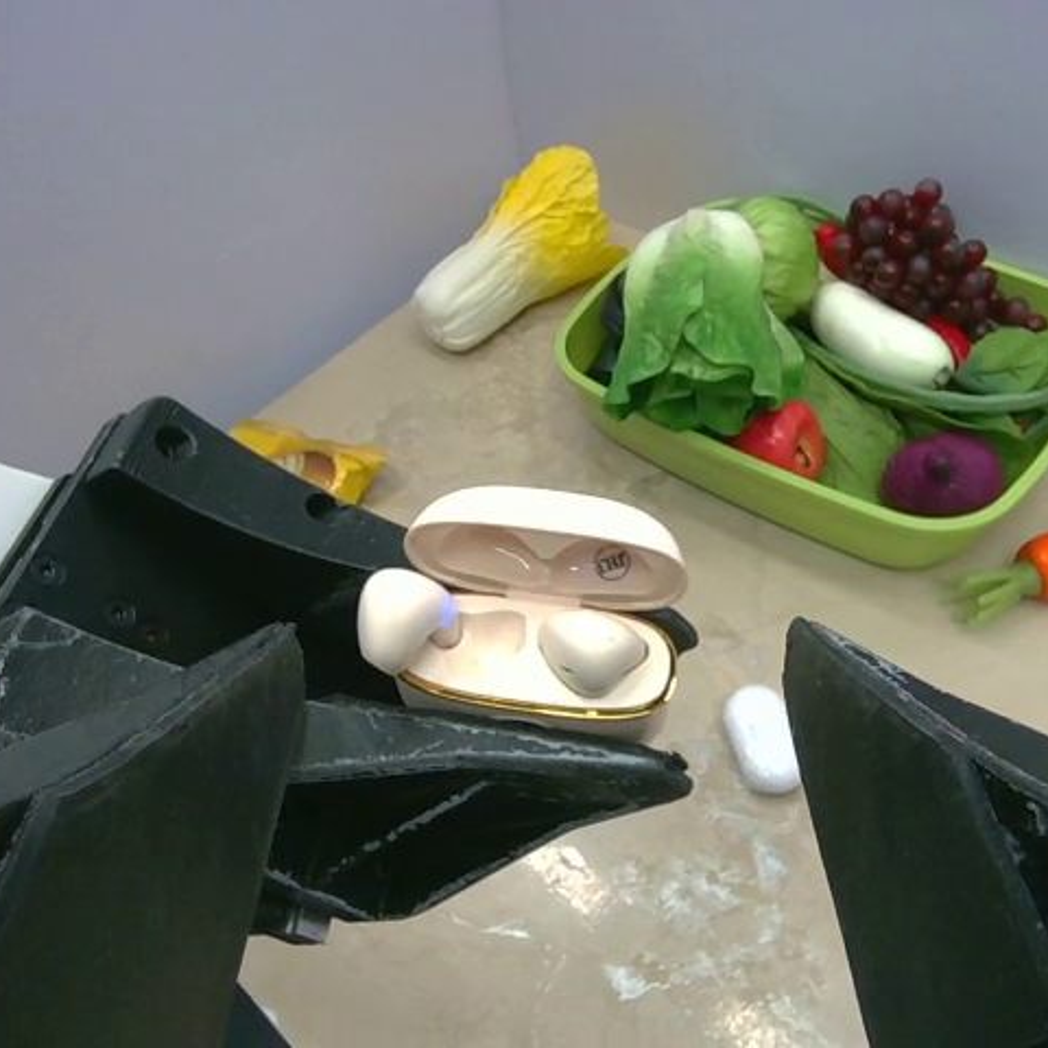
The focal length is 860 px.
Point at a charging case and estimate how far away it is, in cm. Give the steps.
Pixel: (522, 555)
Edges: (524, 718), (557, 491)
Span in pixels = sqrt((557 - 524)**2 + (718 - 491)**2) = 229 px
Actual span ~ 4.2 cm
Depth = focal length * actual span / span in pixels = 860 * 4.2 / 229 = 15.8 cm
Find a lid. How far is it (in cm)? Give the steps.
Pixel: (597, 551)
Edges: (411, 526), (681, 562)
Span in pixels = sqrt((681 - 411)**2 + (562 - 526)**2) = 272 px
Actual span ~ 5.0 cm
Depth = focal length * actual span / span in pixels = 860 * 5.0 / 272 = 15.8 cm
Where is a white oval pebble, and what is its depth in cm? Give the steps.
Pixel: (756, 710)
Edges: (748, 686), (771, 792)
Span in pixels = sqrt((771 - 748)**2 + (792 - 686)**2) = 108 px
Actual span ~ 6.4 cm
Depth = focal length * actual span / span in pixels = 860 * 6.4 / 108 = 51.0 cm
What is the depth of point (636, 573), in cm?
16.1
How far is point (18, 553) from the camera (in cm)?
16.3
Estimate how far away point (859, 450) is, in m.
0.610
